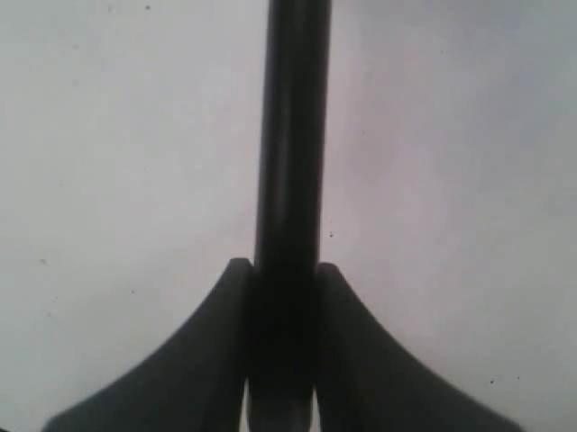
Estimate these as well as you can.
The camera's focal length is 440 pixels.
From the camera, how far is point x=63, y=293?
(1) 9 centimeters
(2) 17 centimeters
2

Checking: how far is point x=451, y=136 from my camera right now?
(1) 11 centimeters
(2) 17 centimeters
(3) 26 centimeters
2

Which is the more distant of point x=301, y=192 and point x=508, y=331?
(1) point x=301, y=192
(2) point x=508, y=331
2

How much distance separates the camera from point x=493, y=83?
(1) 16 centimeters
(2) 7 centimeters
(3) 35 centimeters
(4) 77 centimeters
1

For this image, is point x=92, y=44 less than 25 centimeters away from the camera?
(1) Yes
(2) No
1

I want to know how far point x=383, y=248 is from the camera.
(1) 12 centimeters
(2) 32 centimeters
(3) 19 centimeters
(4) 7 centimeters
3

